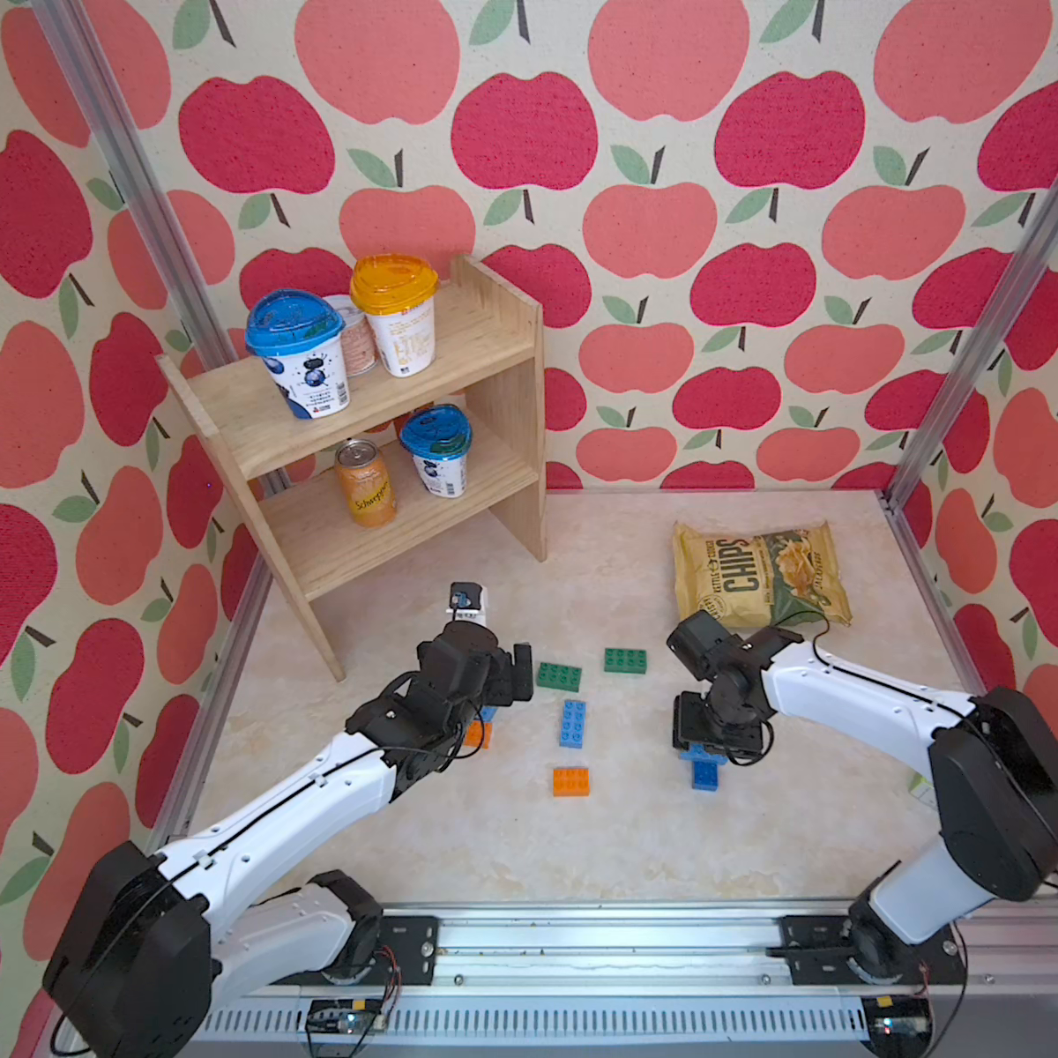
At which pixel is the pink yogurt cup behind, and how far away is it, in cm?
(360, 353), 74.8 cm
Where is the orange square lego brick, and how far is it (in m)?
(567, 782), 0.871 m
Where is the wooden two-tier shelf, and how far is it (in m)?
(493, 342), 0.807 m
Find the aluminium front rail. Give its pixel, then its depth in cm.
(657, 974), 74.9 cm
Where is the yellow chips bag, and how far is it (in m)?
(752, 580), 1.008 m
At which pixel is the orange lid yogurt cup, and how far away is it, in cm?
(406, 349), 72.9 cm
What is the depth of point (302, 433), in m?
0.701
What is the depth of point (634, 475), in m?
1.258
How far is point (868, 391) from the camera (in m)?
1.109
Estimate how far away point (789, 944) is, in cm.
75.6
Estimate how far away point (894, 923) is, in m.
0.633
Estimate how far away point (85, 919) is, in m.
0.423
